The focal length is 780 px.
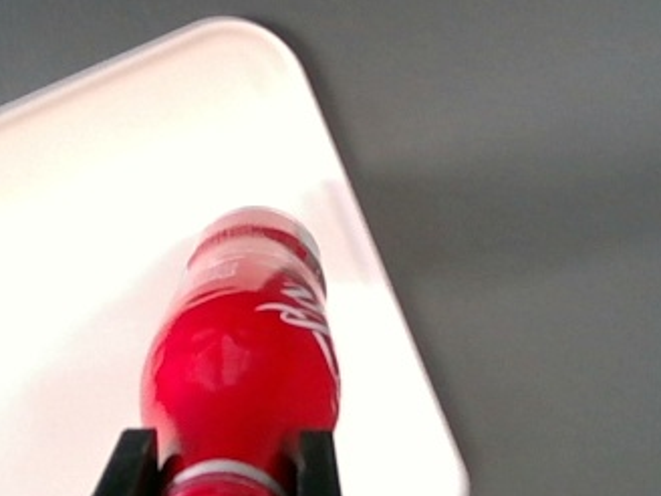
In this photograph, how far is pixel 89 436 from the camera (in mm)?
374

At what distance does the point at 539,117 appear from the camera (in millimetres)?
341

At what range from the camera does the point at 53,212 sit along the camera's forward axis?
0.347 meters

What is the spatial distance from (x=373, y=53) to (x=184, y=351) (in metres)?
0.206

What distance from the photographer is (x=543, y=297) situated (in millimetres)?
360

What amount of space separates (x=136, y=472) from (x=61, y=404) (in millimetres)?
259

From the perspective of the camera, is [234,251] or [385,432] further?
[385,432]

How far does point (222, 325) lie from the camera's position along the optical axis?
0.166 metres

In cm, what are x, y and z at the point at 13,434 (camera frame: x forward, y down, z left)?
(37.4, 9.2, 15.6)

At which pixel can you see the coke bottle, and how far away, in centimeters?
(242, 359), 15.7 centimeters

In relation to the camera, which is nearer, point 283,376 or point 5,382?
point 283,376

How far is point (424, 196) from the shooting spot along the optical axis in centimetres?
34.8

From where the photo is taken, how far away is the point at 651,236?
0.354m

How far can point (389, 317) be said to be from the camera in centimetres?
35.9

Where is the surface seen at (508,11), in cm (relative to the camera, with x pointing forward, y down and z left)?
(33.0, -10.0, -7.5)

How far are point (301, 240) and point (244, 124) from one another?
10.2 cm

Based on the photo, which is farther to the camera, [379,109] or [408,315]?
[408,315]

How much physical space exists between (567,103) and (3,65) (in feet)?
0.813
